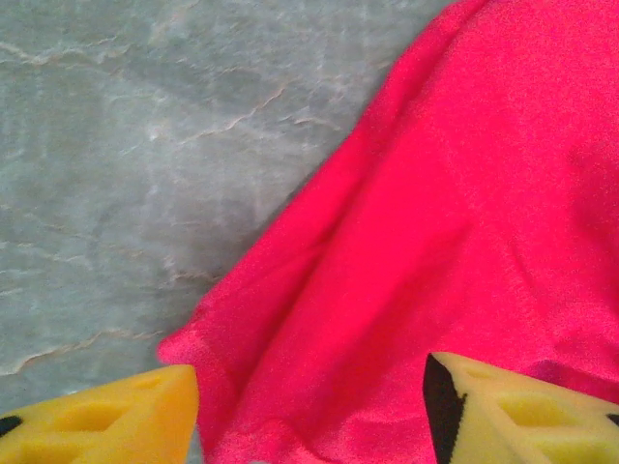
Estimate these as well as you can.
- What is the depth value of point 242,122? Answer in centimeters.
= 16.2
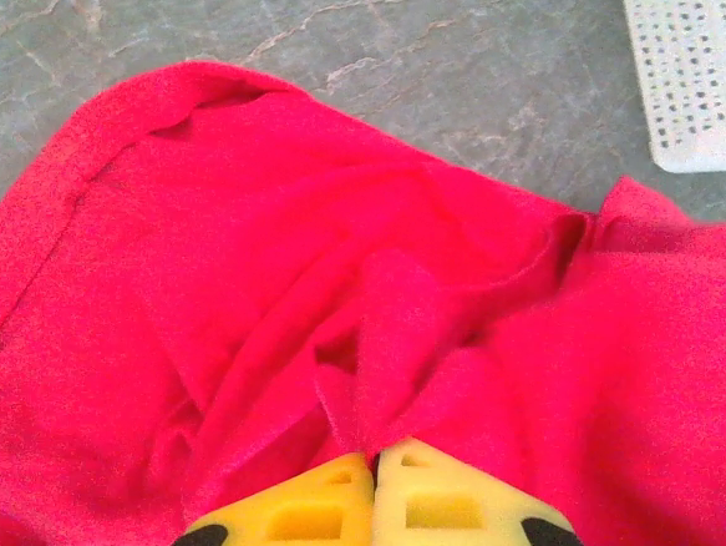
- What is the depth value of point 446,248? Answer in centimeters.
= 29.7
